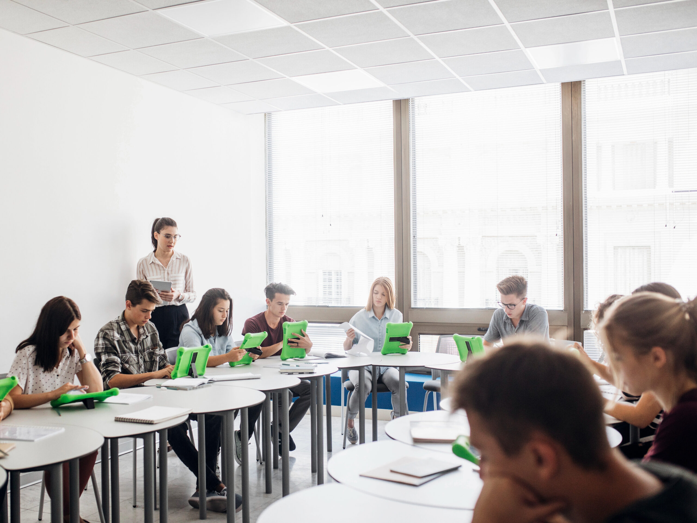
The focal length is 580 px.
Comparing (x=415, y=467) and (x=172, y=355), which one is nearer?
(x=415, y=467)

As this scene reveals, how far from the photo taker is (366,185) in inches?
234

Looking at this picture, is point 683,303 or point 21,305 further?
point 21,305

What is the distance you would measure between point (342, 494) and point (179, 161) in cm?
413

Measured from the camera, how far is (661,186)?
491 cm

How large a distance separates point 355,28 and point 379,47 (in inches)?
15.2

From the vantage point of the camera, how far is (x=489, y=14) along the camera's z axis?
3.55m

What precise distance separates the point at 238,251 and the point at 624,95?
152 inches

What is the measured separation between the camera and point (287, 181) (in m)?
6.29

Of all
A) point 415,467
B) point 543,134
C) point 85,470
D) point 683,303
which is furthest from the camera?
point 543,134

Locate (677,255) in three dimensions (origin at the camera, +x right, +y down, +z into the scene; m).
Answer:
(2.77, -0.05, 4.89)

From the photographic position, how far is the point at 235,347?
157 inches

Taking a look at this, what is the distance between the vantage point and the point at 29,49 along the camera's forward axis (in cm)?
377

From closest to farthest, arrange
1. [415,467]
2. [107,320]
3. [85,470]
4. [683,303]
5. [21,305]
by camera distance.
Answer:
[683,303] < [415,467] < [85,470] < [21,305] < [107,320]

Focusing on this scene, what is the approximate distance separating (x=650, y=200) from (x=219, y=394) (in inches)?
158

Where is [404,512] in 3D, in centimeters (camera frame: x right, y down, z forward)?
(14, 64, 147)

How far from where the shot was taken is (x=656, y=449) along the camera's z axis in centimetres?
123

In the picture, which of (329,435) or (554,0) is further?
(329,435)

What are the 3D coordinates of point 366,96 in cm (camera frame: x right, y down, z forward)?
(17, -154, 539)

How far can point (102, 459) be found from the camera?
106 inches

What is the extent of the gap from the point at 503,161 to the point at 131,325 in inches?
142

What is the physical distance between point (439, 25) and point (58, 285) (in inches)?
121

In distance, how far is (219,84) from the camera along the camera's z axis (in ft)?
16.2
